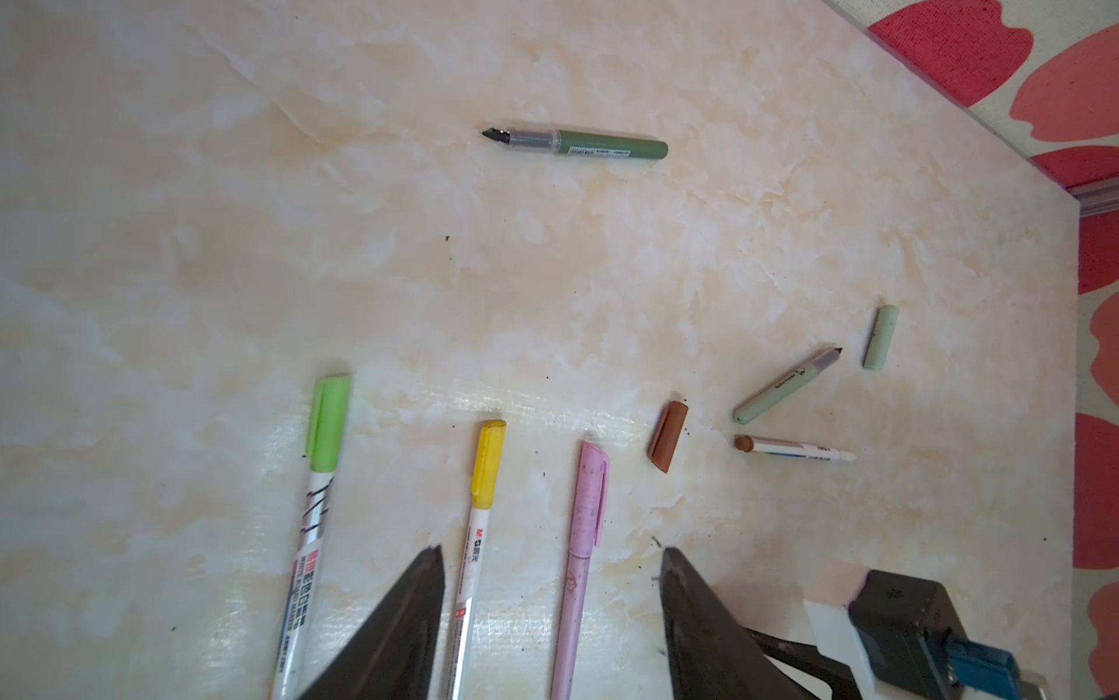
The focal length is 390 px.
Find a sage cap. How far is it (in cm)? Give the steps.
Location: (880, 337)
Edge pixels: (871, 370), (890, 304)
Span in pixels = sqrt((890 - 871)^2 + (370 - 304)^2) = 69 px
Actual span: about 5.7 cm
Depth = focal length * actual span / span in pixels = 390 * 5.7 / 69 = 32.2 cm
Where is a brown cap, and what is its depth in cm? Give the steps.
Location: (668, 436)
Edge pixels: (655, 465), (677, 401)
Span in pixels = sqrt((677 - 655)^2 + (465 - 401)^2) = 68 px
Actual span: about 4.1 cm
Depth = focal length * actual span / span in pixels = 390 * 4.1 / 68 = 23.5 cm
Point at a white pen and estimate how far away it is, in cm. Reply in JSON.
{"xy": [793, 448], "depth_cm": 28.7}
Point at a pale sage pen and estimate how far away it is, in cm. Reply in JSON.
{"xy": [781, 388], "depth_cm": 28.7}
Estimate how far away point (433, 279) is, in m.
0.21
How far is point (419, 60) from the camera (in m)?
0.21
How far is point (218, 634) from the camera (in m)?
0.17
